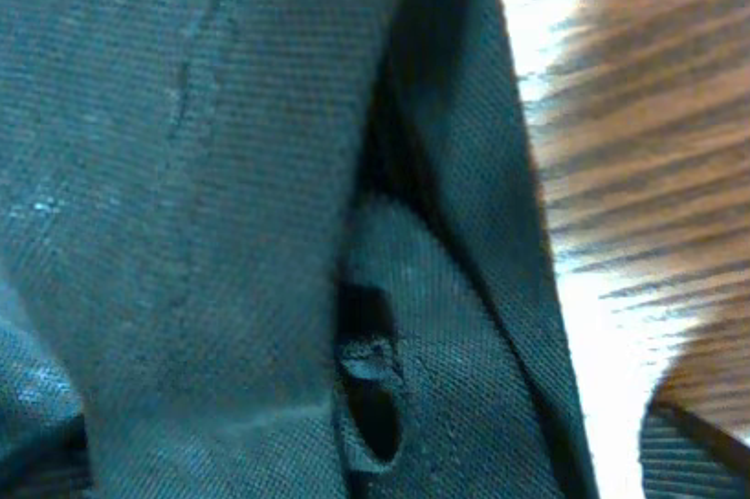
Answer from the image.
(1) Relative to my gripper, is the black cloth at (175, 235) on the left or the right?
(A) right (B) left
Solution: (B) left
